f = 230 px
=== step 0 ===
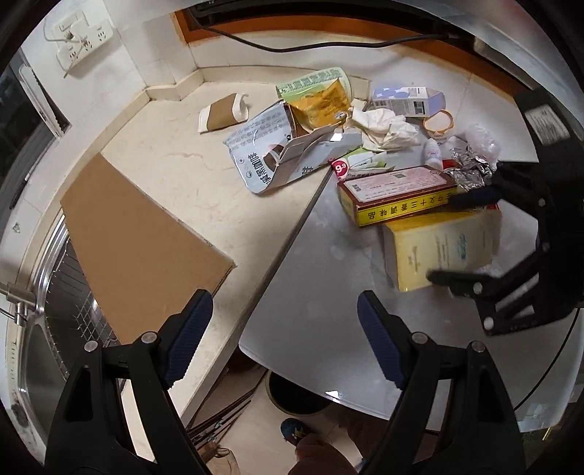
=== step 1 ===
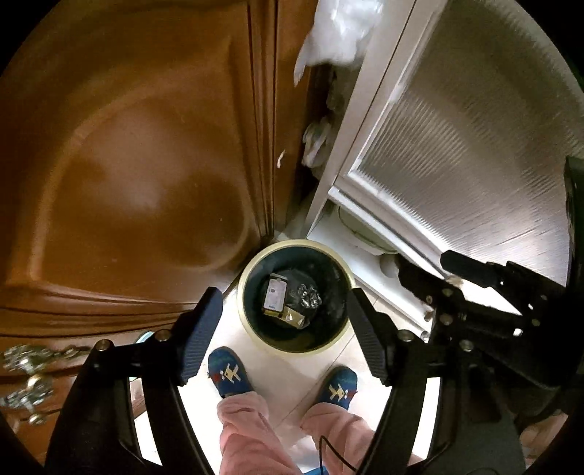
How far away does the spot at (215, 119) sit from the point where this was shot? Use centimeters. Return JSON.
{"value_cm": 13.1}

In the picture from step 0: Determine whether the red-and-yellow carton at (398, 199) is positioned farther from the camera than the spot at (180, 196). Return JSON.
{"value": false}

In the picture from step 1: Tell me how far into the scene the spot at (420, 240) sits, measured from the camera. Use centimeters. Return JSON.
{"value_cm": 28.4}

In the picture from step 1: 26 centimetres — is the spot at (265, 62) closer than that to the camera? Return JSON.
{"value": true}

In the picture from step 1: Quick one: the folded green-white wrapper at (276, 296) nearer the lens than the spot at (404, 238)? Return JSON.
{"value": false}

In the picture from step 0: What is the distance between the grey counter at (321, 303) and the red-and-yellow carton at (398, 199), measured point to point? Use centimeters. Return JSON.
{"value_cm": 12.8}

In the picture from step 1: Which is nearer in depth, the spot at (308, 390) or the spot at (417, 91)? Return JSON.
{"value": "spot at (417, 91)"}

